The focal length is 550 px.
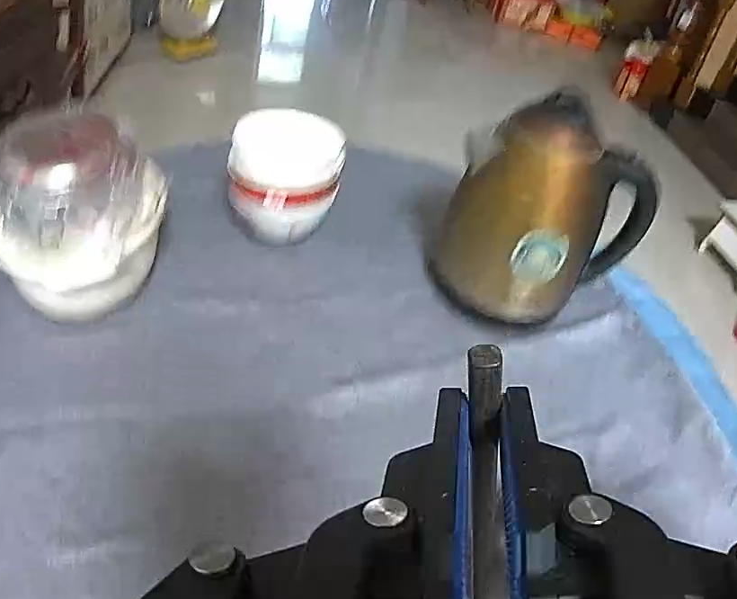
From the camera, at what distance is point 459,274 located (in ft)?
1.754

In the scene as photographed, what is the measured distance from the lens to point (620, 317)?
58.1 centimetres

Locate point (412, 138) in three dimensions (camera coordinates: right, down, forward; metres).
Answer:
(0.161, -0.614, 2.059)

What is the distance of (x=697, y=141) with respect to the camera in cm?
241.1

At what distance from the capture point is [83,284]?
1.401ft

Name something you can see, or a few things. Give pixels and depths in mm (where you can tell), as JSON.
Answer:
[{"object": "brass-coloured kettle", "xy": [530, 230], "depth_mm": 474}, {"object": "thin metal utensil", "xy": [483, 509]}, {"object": "white bowl", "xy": [75, 296], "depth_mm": 440}, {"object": "red band", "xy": [275, 195]}, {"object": "grey cloth", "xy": [207, 410], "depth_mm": 435}]

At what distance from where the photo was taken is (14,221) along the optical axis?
38.9 cm

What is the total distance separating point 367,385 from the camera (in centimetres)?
47.9

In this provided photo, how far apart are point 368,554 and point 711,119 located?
3266mm

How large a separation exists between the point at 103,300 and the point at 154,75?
6.650 feet

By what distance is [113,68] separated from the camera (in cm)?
213.3

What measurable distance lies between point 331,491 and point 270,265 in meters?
0.252

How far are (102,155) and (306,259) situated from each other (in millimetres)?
246

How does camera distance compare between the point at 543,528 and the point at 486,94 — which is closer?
the point at 543,528

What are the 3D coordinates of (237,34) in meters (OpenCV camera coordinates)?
(-0.728, -1.337, 2.584)

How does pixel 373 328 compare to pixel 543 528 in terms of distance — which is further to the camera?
pixel 373 328

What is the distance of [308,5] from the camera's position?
3.127 metres

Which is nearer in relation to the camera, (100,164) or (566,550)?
(566,550)
